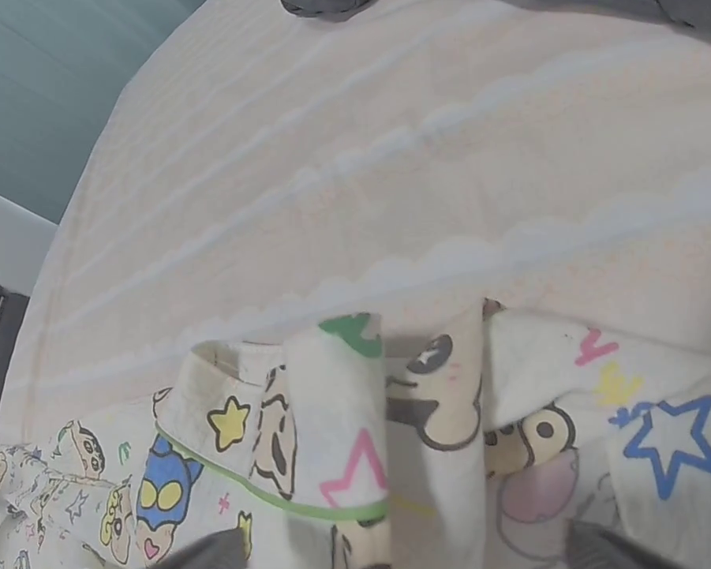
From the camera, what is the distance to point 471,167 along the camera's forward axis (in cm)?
15.7

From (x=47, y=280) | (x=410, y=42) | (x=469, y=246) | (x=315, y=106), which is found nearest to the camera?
(x=469, y=246)

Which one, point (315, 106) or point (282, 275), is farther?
point (315, 106)

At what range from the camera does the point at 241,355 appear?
0.621ft

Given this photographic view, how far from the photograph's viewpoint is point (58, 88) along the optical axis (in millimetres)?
1421

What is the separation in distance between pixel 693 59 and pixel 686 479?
0.147 meters

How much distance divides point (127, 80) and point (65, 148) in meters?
0.564

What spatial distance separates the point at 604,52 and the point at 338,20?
9.68 inches

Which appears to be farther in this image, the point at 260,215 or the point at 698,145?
the point at 260,215

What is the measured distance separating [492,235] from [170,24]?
1614 mm

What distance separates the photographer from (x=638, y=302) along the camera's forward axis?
98mm

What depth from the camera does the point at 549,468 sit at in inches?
3.74

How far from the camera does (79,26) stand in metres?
1.209

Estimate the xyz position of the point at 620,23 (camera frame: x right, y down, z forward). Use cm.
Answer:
(11.1, -11.7, 14.0)

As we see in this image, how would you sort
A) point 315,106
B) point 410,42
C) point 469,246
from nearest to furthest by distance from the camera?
1. point 469,246
2. point 410,42
3. point 315,106

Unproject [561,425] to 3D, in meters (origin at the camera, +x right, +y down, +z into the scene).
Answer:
(0.054, 0.037, 0.095)

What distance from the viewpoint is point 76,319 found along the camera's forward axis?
42.4cm

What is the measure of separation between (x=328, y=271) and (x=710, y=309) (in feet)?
0.472

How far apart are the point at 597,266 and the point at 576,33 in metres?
0.119

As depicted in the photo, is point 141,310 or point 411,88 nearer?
point 411,88

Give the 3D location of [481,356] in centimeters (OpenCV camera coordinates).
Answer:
(2.9, 1.6, 9.0)

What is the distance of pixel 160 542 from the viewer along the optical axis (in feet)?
0.476

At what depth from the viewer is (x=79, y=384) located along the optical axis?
0.343m
